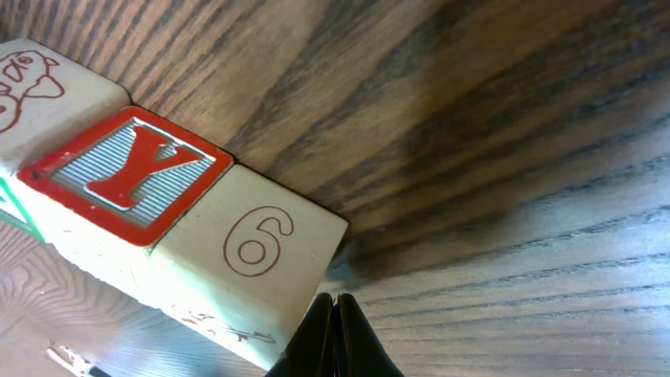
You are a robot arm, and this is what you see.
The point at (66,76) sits eight centimetres from the camera.
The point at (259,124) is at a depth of seven centimetres.
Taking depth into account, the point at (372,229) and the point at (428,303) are three centimetres apart.
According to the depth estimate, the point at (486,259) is seven centimetres from the camera.
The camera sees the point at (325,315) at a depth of eight centimetres.
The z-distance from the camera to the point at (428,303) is nine centimetres.
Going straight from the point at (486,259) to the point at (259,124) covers five centimetres.
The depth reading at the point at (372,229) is eight centimetres.
